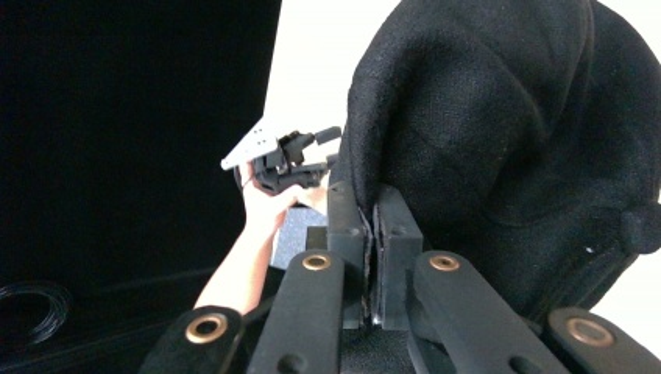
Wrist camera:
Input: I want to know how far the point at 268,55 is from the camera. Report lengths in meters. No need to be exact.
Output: Approx. 1.40 meters
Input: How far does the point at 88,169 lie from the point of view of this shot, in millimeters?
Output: Approx. 1188 millimeters
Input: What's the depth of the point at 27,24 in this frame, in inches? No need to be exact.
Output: Approx. 36 inches
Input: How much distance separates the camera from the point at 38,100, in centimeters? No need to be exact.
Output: Approx. 100 centimeters
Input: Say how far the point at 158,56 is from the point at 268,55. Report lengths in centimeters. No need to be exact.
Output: Approx. 43 centimeters
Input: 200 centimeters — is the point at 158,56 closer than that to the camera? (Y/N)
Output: Y
